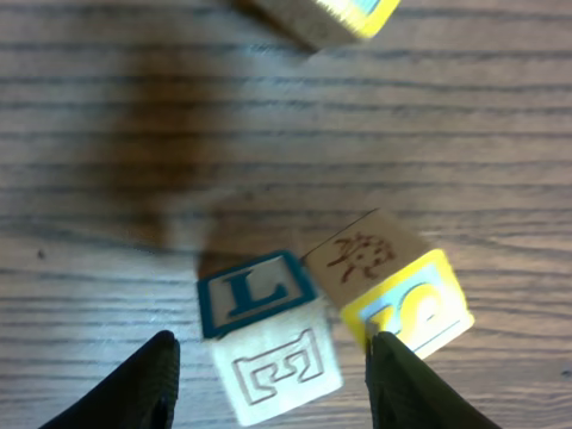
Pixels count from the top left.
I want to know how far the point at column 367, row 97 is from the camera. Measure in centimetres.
10.9cm
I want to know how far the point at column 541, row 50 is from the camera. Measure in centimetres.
11.7cm
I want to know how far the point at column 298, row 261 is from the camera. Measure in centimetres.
11.0cm
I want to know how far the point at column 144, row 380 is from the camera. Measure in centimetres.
7.1cm
